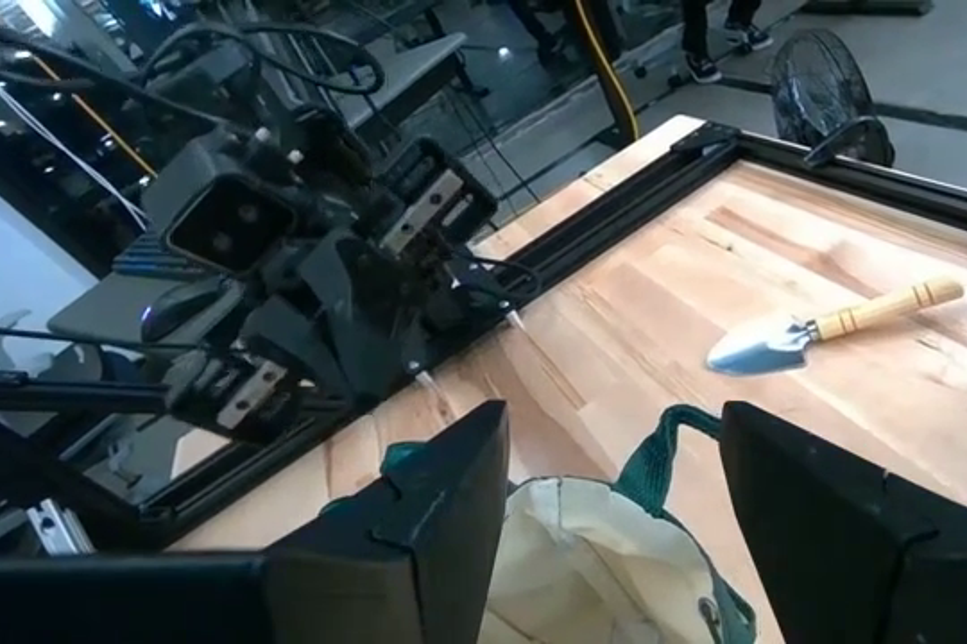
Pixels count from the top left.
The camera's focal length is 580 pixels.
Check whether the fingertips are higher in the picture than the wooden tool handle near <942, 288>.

no

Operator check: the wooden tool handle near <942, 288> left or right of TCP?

right

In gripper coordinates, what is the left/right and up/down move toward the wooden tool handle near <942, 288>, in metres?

right 0.239; down 0.059

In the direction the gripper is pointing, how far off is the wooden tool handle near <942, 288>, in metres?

0.274

